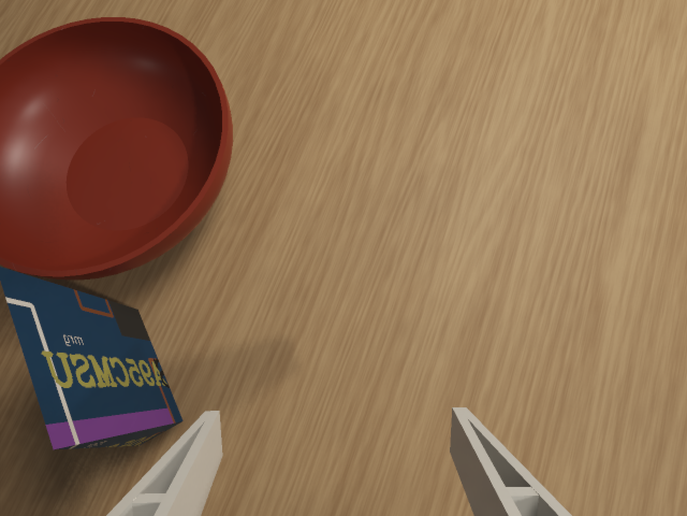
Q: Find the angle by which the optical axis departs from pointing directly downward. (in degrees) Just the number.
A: 16
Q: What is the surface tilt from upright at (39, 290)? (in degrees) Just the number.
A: 0
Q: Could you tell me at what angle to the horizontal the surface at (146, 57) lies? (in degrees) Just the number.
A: 56
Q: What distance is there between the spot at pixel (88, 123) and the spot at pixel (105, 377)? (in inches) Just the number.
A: 5.3
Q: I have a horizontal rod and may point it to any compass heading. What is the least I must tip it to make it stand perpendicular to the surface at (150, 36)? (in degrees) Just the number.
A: 6
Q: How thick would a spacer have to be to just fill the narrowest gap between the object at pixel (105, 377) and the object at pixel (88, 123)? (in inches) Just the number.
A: 0.3
